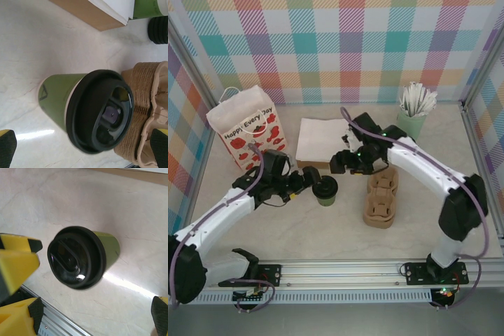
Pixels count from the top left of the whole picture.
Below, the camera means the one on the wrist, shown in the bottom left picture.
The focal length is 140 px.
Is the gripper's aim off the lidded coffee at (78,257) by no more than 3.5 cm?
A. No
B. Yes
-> B
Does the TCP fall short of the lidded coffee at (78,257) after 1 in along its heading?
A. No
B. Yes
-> B
